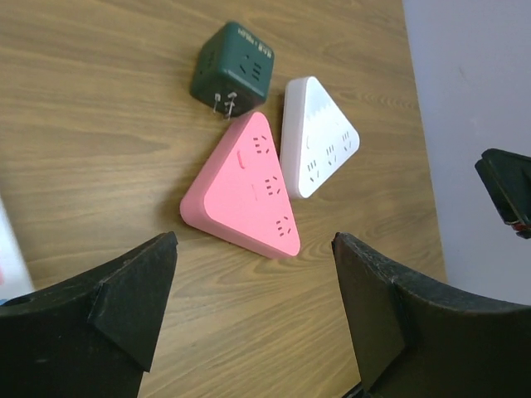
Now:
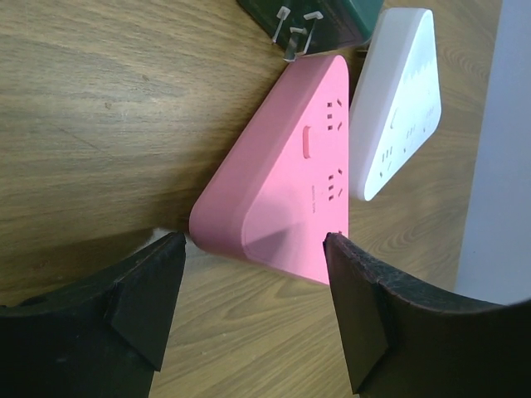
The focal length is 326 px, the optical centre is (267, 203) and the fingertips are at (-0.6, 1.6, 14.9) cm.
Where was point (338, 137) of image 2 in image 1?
[268, 157]
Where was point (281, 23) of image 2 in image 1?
[217, 102]
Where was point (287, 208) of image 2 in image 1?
[234, 195]
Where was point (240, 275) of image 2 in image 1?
[222, 254]
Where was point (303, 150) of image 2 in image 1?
[239, 164]
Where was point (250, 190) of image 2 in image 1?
[206, 185]
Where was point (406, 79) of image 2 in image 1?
[309, 117]
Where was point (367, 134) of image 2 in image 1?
[292, 154]
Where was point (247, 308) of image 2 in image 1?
[233, 277]
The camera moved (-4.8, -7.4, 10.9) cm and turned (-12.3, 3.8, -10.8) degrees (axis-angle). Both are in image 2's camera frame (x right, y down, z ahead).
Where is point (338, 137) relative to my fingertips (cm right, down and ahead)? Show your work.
Match in image 1: (268, 157)
Lens distortion: small
Corrected for the turn = (268, 157) rotated by (12.3, -3.8, 10.8) degrees = (262, 81)
Disparity in x = 262 − 338 = -76 px
Pixels from centre = 262 − 267 = -5 px
Depth = (focal length × move right − pixels from centre × move ahead) ÷ disparity = (326 × (-4.8) − (-5) × 10.9) ÷ (-76) = (-1564.8 − (-54.5)) ÷ (-76) = -1510.3 ÷ (-76) = 19.9 cm
Right of the camera = (x − centre x) × depth ÷ focal length = (338 − 267) × 19.9 ÷ 326 = 4.3 cm
Down from the camera = (y − centre y) × depth ÷ focal length = (137 − 203) × 19.9 ÷ 326 = -4.0 cm
Offset = (right, down, depth) − fingertips = (4.3, -4.0, 19.9) − (-0.6, 1.6, 14.9) = (4.9, -5.6, 5.0) cm
Would closing now pinch that exact spot? no
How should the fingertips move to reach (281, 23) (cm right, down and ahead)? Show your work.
Match in image 1: (217, 102)
Lens distortion: small
Corrected for the turn = (217, 102) rotated by (12.3, -3.8, 10.8) degrees = (218, 6)
Disparity in x = 218 − 281 = -63 px
Pixels from centre = 218 − 267 = -49 px
Depth = (focal length × move right − pixels from centre × move ahead) ÷ disparity = (326 × (-4.8) − (-49) × 10.9) ÷ (-63) = (-1564.8 − (-534.1)) ÷ (-63) = -1030.7 ÷ (-63) = 16.4 cm
Right of the camera = (x − centre x) × depth ÷ focal length = (281 − 267) × 16.4 ÷ 326 = 0.7 cm
Down from the camera = (y − centre y) × depth ÷ focal length = (23 − 203) × 16.4 ÷ 326 = -9.1 cm
Offset = (right, down, depth) − fingertips = (0.7, -9.1, 16.4) − (-0.6, 1.6, 14.9) = (1.3, -10.7, 1.5) cm
Would closing now pinch that exact spot? no
